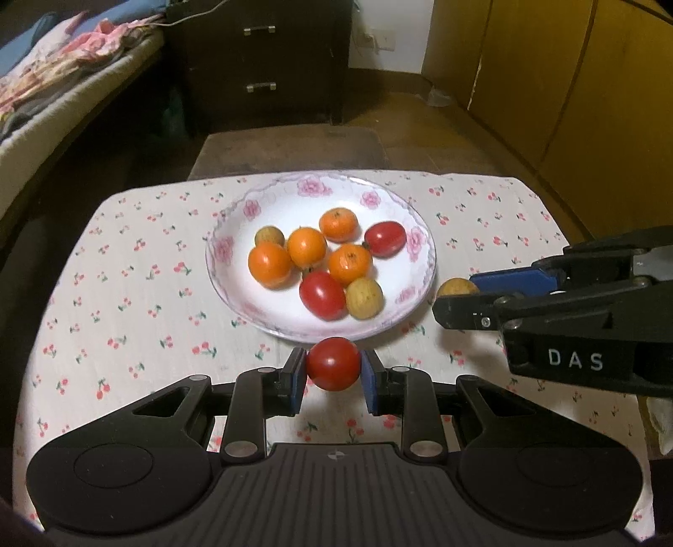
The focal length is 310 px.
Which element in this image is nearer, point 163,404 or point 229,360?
point 163,404

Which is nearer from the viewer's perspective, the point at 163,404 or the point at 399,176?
the point at 163,404

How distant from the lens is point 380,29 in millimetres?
1041

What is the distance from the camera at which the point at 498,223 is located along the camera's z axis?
331mm

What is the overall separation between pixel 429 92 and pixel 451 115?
230mm

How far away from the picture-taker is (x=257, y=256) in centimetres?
23.5

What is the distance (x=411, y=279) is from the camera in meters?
0.25

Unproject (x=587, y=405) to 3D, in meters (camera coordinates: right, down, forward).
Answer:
(0.229, 0.111, 0.202)

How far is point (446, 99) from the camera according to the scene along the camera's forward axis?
1106 mm

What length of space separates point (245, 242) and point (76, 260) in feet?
0.68

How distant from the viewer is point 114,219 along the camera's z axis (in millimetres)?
304

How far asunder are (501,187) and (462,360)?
0.27 m

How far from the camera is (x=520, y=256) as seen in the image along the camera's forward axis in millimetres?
302

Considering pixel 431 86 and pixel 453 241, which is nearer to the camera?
pixel 453 241

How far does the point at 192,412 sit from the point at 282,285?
0.18 metres

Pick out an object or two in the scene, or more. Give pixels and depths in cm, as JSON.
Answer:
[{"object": "cherry-print cloth", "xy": [126, 303], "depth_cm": 23.8}, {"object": "red cherry tomato", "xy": [333, 364], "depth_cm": 14.3}, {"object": "flowered plate", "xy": [425, 269], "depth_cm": 24.4}]

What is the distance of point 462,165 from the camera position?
921 millimetres

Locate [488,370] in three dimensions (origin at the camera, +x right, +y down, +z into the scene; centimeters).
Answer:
(12.2, 6.9, 22.5)
